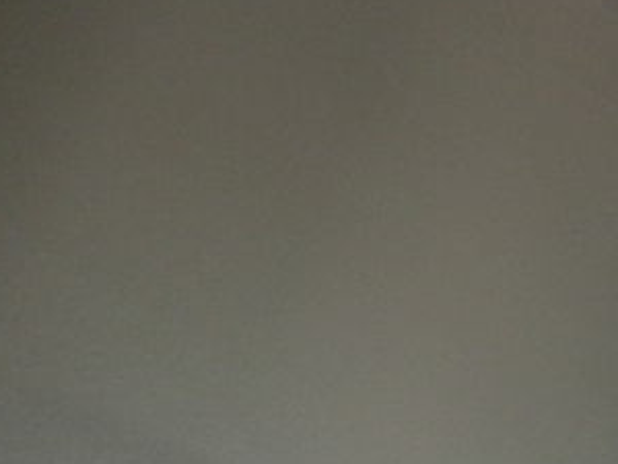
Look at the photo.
Who's farther from the camera here, the point at (x=345, y=207) or the point at (x=559, y=258)?
Answer: point at (x=559, y=258)
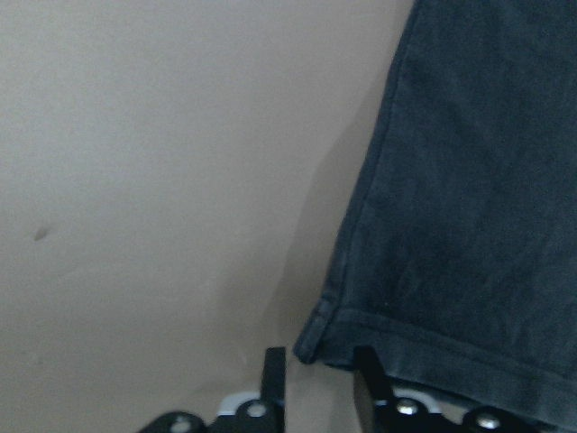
Who's farther from the camera here, the point at (x=508, y=112) or the point at (x=226, y=279)?
Answer: point at (x=508, y=112)
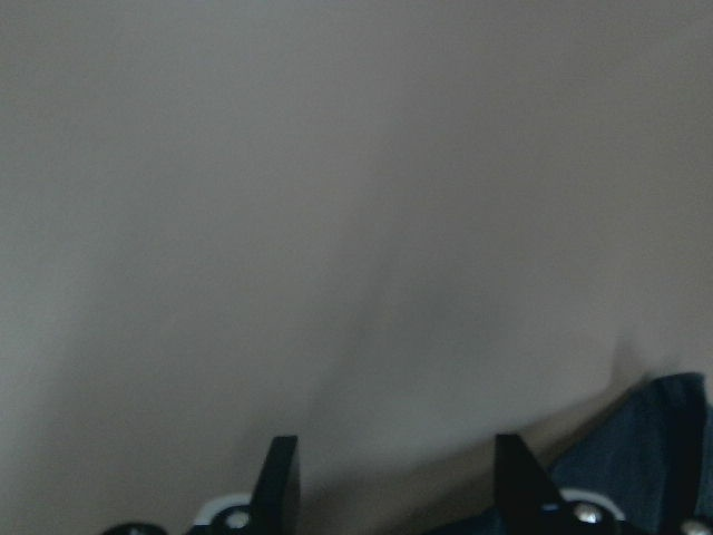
Who's farther from the camera here, the point at (x=211, y=365) or the point at (x=628, y=324)?
Answer: point at (x=628, y=324)
